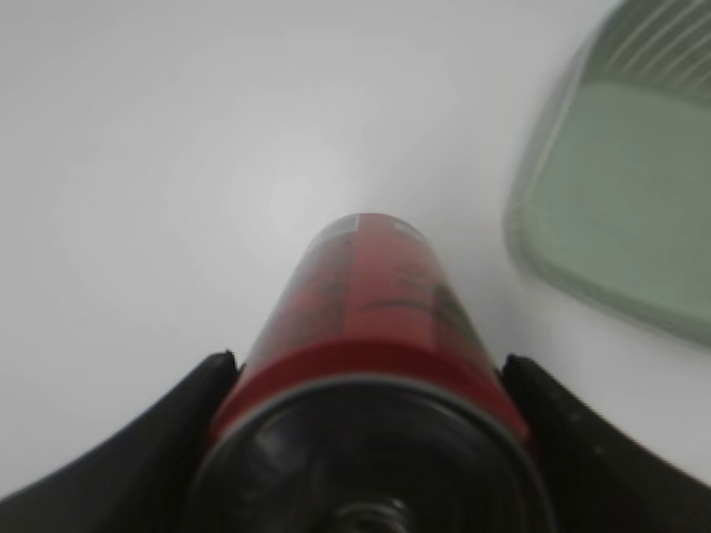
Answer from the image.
sensor-to-spot at pixel (x=670, y=327) distance:
34.2 cm
the spot at pixel (x=463, y=110) z-depth:
35.0 cm
est. distance the spot at pixel (x=326, y=100) to the spot at pixel (x=463, y=110):
8.9 cm
larger camera distance the spot at pixel (x=326, y=100) or the spot at pixel (x=91, y=459):
The spot at pixel (x=326, y=100)
